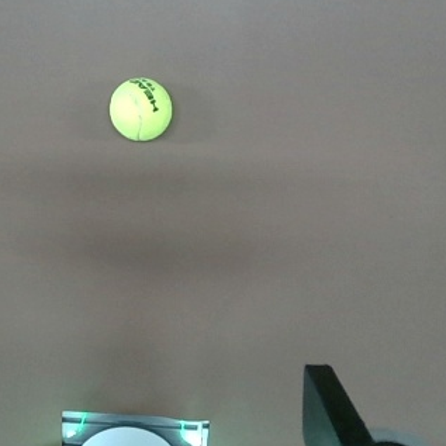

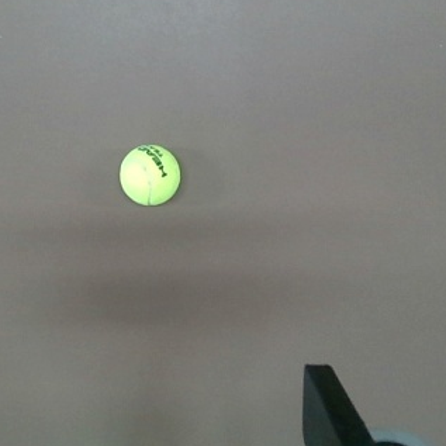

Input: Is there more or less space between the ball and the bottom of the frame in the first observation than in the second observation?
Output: more
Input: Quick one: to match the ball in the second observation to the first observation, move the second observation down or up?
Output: up
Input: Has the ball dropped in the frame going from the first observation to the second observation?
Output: yes
